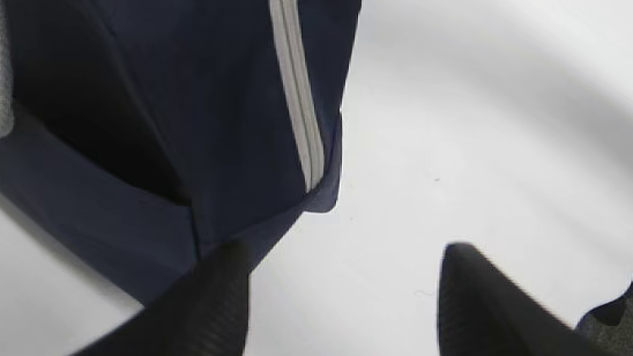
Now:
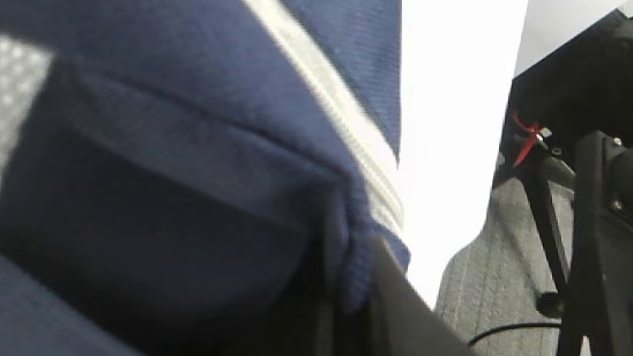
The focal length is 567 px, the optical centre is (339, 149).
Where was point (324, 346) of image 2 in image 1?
on the gripper
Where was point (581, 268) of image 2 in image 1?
out of view
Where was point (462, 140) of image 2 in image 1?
[621, 201]
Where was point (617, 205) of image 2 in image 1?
out of view
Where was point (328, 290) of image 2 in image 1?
on the gripper
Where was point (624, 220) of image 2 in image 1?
out of view
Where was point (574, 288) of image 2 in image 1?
out of view
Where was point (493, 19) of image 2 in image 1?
out of view
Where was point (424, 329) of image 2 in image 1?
on the gripper
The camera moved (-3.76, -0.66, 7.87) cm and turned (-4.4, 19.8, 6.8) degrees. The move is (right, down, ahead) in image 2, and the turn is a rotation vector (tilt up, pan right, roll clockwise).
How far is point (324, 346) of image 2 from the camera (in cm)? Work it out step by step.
Match in image 1: it moves with the camera, so can't triangulate
Depth ≈ 7.8 cm
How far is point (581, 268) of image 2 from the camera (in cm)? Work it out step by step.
Match in image 1: out of view, so can't triangulate
Depth ≈ 47.3 cm
